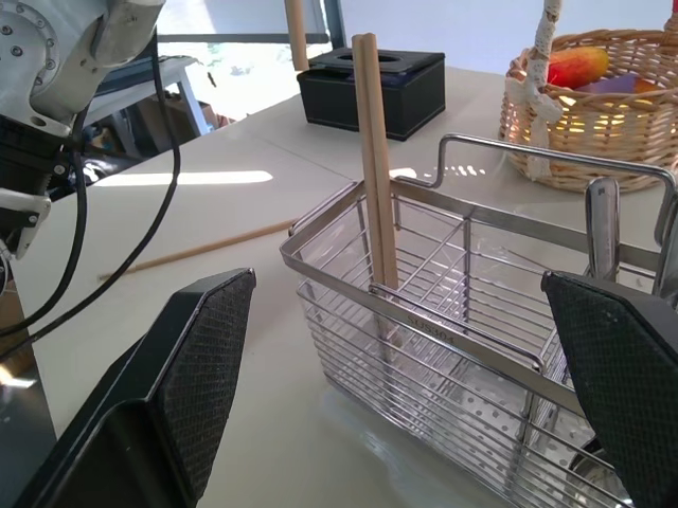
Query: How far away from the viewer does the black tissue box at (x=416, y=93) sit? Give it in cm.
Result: 59.6cm
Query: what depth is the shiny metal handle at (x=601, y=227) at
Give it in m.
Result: 0.184m
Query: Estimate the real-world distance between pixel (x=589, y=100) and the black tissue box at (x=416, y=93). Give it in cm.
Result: 25.3cm
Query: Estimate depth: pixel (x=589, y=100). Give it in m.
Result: 0.391m
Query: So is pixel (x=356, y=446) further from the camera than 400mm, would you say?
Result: No
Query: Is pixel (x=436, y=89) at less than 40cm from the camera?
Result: No
